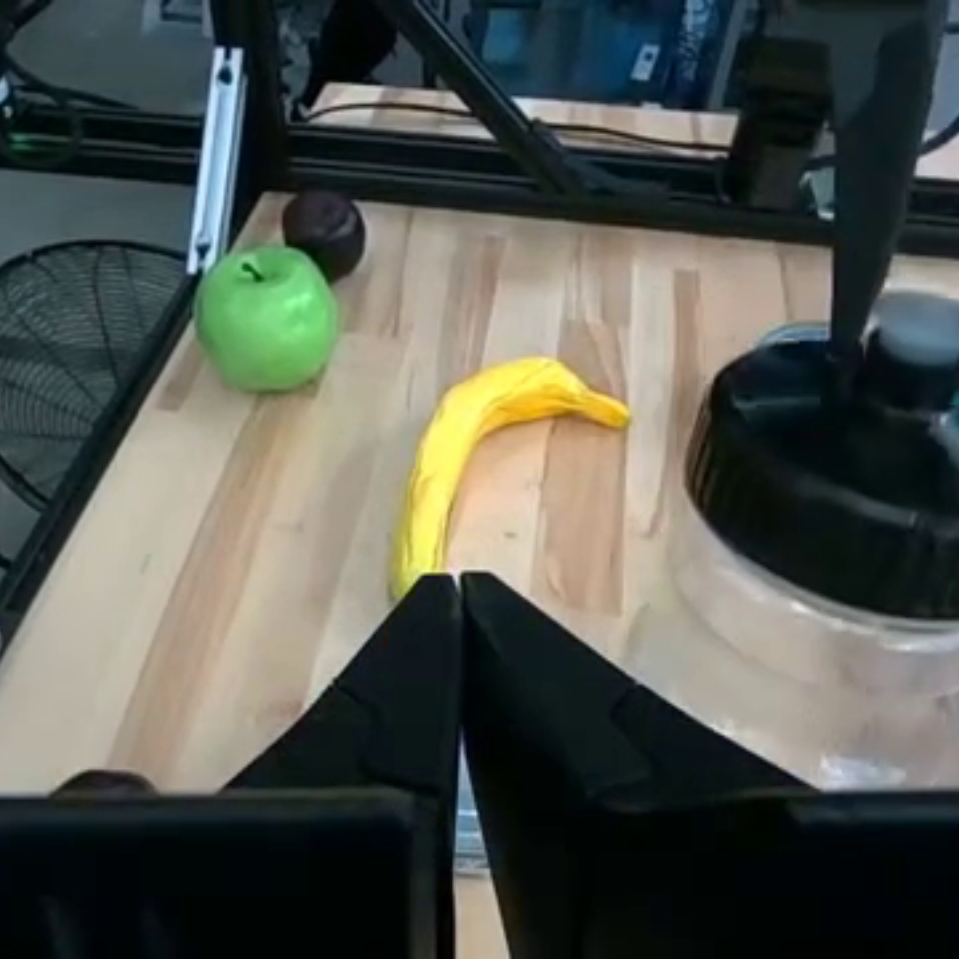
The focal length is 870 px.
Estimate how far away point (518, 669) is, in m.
0.078
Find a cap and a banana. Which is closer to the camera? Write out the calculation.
Cap: pixel (883, 478), depth ≈ 14.5 cm
Banana: pixel (520, 390), depth ≈ 46.4 cm
Depths: 14.5 < 46.4
Closer to the camera: cap
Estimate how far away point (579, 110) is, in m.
0.730
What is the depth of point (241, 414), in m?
0.495
